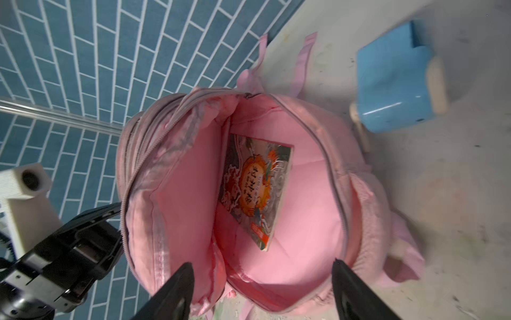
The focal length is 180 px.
(1) Do the fingers need to come up or go down in the wrist cam's view to aim at the big soft pink fabric backpack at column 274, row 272?
Solution: Down, in the camera frame.
(2) Teleop check — nudging the hand 10 centimeters forward, would it still be short of the book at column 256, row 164?
Solution: yep
(3) How far ahead of the fingertips is the big soft pink fabric backpack, measured along the gripper's pointing direction? Measure in cm.
Solution: 9.9 centimeters ahead.
(4) Exercise: find the lateral displacement from the fingertips to the big soft pink fabric backpack. Measure in cm.
Solution: Roughly 2.2 centimeters right for the big soft pink fabric backpack.
(5) If the jaws kept going straight ahead, would they pass within 2 centimeters of the book?
Solution: nope
